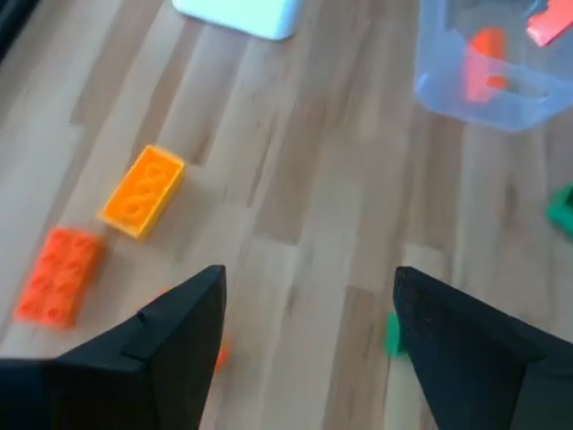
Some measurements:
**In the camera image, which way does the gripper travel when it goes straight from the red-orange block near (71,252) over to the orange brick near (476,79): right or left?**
Right

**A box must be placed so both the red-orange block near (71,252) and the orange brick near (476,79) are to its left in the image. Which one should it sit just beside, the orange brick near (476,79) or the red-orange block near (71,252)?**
The orange brick

